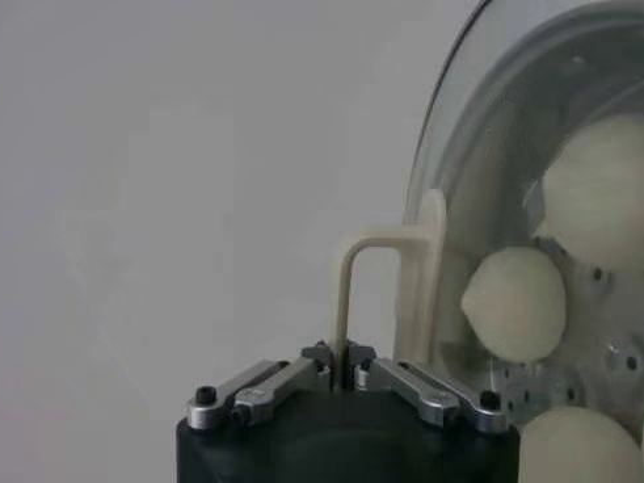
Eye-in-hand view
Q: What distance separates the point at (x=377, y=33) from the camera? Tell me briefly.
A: Maybe 0.473 meters.
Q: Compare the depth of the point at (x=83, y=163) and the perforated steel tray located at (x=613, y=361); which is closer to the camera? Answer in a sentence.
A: The perforated steel tray located at (x=613, y=361) is closest.
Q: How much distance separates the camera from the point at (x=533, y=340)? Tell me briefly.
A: 0.251 meters or so.
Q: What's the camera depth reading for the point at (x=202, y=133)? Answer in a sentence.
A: It's 0.471 meters away.
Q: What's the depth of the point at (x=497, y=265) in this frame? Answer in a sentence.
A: I'd say 0.278 meters.
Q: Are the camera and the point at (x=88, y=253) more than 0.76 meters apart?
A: nope
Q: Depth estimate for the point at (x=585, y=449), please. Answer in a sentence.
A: The depth is 0.193 meters.
